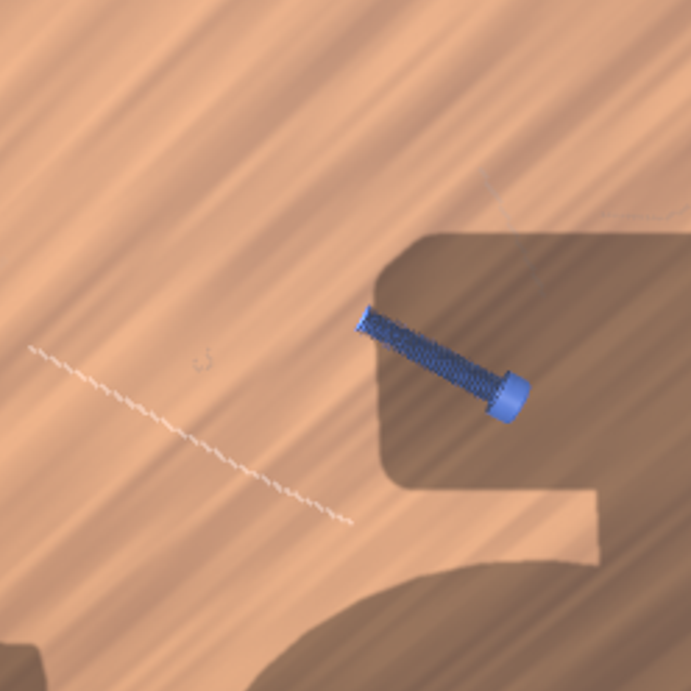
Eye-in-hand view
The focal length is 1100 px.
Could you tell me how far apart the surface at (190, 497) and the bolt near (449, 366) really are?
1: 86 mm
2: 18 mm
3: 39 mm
3
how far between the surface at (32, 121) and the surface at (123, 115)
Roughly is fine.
11 mm
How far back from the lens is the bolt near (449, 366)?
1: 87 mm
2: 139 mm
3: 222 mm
2
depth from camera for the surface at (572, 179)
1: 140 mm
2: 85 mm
1
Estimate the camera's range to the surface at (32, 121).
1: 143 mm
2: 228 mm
1
